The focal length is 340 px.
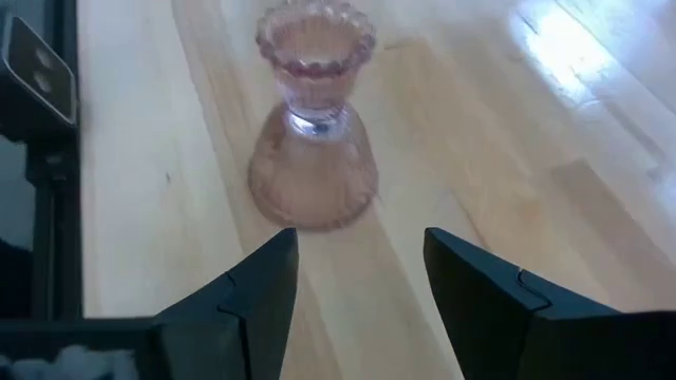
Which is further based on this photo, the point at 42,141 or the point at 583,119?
the point at 583,119

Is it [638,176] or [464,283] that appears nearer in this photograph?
[464,283]

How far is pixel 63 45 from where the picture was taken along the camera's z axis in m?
0.223

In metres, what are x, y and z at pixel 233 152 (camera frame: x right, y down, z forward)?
(-0.057, -0.020, 0.192)

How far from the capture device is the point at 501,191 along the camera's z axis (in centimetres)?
19.1

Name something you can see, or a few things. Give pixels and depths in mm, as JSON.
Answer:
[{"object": "holder", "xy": [315, 133], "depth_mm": 139}]

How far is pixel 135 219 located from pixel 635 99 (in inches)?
12.60

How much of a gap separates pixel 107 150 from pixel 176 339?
0.190 m

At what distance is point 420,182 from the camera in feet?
0.625

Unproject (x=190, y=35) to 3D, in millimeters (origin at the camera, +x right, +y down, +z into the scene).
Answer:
(-101, -105, 236)

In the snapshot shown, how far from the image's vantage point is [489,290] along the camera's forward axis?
0.234ft

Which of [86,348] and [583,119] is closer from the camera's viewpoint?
[86,348]

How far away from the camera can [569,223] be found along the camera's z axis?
0.184 metres

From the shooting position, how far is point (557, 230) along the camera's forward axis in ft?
0.594

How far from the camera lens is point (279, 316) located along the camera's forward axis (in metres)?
0.081

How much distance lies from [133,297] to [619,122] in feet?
0.978

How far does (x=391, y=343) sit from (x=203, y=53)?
0.210 metres

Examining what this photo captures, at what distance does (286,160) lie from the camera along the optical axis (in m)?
0.151
